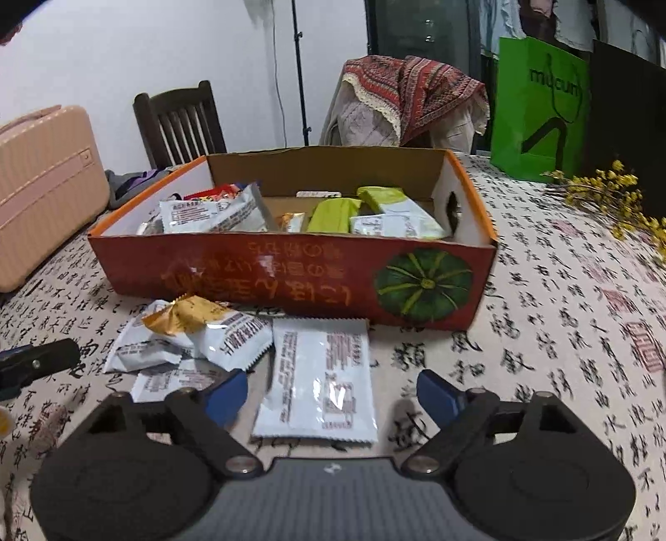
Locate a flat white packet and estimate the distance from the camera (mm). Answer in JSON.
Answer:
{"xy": [321, 379], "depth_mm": 169}

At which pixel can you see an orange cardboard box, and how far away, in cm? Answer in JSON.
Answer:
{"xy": [291, 283], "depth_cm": 19.8}

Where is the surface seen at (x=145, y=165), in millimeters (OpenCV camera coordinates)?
(-558, -399, 727)

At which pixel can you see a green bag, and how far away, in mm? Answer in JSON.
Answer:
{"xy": [541, 108], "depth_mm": 353}

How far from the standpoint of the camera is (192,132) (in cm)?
88.0

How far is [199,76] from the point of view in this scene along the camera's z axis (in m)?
0.88

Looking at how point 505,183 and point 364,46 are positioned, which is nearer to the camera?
point 505,183

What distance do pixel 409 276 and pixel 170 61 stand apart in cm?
111.9

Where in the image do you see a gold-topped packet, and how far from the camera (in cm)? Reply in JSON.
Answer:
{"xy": [187, 316], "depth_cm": 16.6}

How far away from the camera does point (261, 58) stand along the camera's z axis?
1329 millimetres

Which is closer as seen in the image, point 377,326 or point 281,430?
point 281,430

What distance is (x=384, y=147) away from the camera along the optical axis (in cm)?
32.8

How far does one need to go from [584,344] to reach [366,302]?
6.84 inches

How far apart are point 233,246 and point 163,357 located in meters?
0.08

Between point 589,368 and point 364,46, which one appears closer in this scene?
point 589,368

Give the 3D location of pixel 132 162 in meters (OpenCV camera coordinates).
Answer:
(-0.570, -0.390, 0.674)

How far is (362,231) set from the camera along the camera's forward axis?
22.2cm

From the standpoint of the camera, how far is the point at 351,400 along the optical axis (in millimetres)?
161

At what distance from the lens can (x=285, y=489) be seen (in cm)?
4.9

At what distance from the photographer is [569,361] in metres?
0.17

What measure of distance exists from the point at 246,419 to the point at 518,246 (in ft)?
0.97
